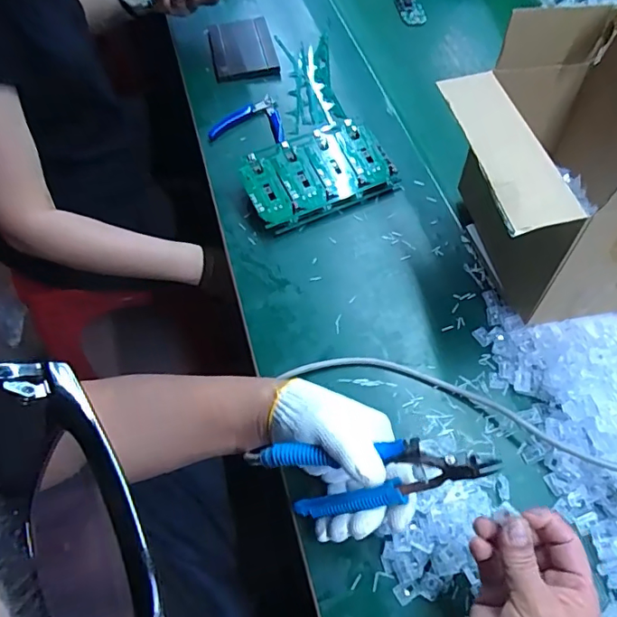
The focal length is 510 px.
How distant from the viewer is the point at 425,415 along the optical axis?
0.519 m

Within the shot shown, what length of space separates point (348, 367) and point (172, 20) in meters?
0.634

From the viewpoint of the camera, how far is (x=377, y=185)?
66.5cm

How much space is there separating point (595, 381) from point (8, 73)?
0.753 m

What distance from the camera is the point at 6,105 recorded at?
57.5cm

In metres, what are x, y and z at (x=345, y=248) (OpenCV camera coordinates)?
(0.047, -0.074, 0.634)

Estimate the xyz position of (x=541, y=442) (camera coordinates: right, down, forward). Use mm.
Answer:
(230, 132, 489)

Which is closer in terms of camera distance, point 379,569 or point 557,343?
point 379,569

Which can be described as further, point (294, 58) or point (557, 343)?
point (294, 58)

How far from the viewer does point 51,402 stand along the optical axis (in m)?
0.107

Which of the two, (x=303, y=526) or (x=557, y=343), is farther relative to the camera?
(x=557, y=343)

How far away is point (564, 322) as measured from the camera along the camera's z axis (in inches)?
21.83

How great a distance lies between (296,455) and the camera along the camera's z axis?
41.7cm

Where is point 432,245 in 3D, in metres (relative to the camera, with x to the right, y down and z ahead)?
(0.156, -0.079, 0.633)

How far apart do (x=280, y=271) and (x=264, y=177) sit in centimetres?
13.1

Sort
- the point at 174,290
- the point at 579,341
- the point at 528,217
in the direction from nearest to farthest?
1. the point at 528,217
2. the point at 579,341
3. the point at 174,290

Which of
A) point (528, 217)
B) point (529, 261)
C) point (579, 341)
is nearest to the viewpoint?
point (528, 217)

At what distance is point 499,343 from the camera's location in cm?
55.1

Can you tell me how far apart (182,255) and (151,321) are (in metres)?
0.133

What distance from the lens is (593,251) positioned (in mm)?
455

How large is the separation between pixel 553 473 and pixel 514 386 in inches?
3.66

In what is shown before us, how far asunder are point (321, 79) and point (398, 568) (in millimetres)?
691

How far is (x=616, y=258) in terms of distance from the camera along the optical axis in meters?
0.468
